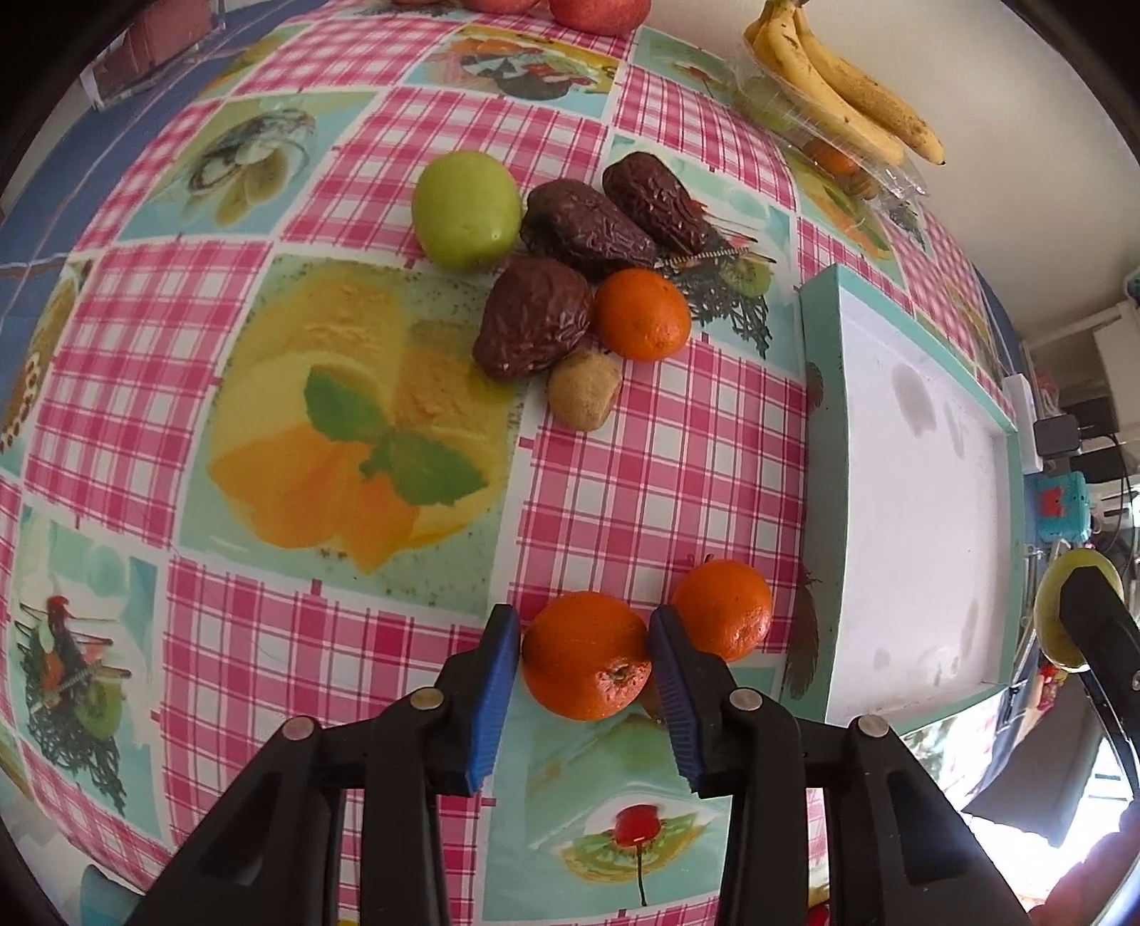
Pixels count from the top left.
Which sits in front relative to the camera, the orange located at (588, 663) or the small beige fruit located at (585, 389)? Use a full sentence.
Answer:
Comparing the orange located at (588, 663) and the small beige fruit located at (585, 389), the smaller distance from the camera belongs to the orange.
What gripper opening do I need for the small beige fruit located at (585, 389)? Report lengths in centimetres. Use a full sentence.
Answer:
The width of the small beige fruit located at (585, 389) is 2.3 centimetres.
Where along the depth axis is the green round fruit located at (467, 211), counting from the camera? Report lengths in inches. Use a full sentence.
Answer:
The green round fruit located at (467, 211) sits 4.4 inches from the camera.
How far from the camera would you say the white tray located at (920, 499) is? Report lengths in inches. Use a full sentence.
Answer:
From the viewpoint of this photo, the white tray located at (920, 499) is 8.0 inches away.
